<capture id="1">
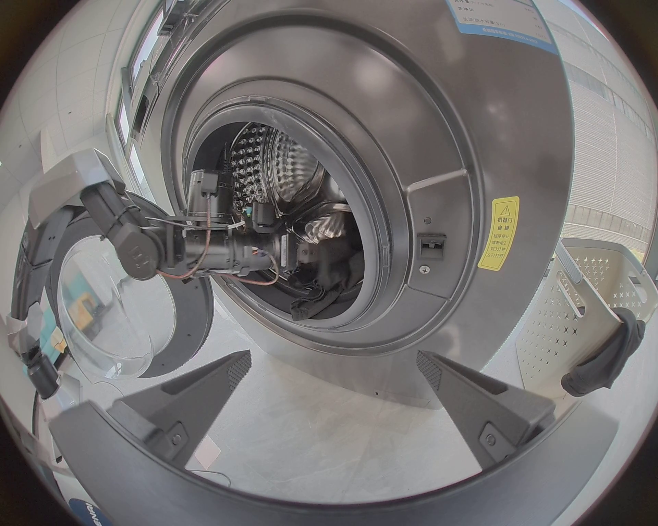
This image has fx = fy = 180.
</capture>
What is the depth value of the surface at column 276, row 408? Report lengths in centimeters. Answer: Approx. 43.0 centimeters.
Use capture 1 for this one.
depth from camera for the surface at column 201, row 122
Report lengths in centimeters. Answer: Approx. 13.8 centimeters.
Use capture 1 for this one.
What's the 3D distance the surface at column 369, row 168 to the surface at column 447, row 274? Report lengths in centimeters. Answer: Approx. 10.2 centimeters.
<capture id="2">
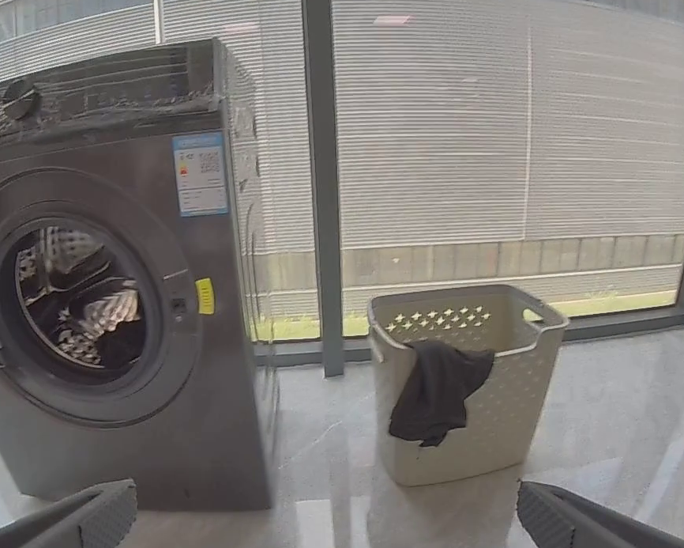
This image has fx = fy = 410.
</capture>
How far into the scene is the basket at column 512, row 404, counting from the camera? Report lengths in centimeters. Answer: Approx. 76.2 centimeters.
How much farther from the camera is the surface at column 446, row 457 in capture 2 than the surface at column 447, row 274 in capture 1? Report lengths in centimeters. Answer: 65.2 centimeters.
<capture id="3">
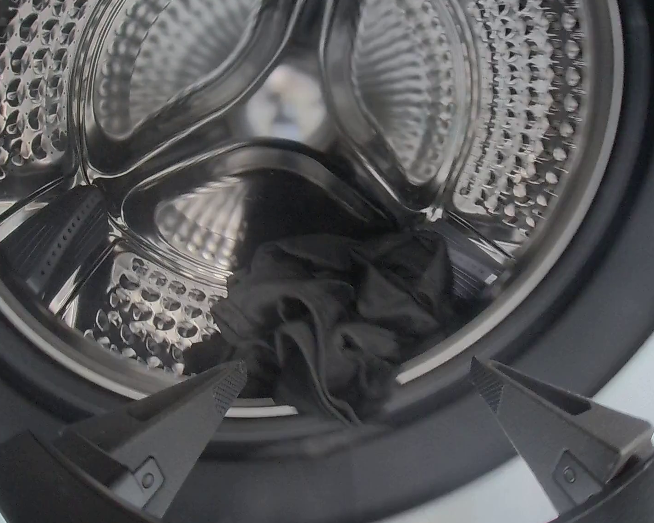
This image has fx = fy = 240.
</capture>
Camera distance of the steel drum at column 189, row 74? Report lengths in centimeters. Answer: Approx. 17.8 centimeters.
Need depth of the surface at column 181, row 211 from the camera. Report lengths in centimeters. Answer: Approx. 26.9 centimeters.
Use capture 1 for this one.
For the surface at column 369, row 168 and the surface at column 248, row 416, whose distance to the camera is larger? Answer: The surface at column 248, row 416.
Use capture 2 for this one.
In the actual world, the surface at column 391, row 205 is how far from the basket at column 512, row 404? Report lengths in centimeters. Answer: Approx. 69.6 centimeters.
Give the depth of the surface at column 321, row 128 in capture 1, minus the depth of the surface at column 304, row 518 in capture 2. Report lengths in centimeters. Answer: -63.8 centimeters.
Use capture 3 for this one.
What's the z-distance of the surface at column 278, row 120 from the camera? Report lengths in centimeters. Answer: Approx. 21.8 centimeters.
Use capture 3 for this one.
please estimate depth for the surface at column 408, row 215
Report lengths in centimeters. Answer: Approx. 33.9 centimeters.
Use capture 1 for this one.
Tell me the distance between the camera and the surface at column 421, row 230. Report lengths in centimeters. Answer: Approx. 12.3 centimeters.
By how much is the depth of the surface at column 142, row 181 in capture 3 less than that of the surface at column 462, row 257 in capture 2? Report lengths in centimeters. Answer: 111.5 centimeters.
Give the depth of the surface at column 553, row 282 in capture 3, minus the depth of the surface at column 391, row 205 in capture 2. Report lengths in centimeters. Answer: -114.3 centimeters.
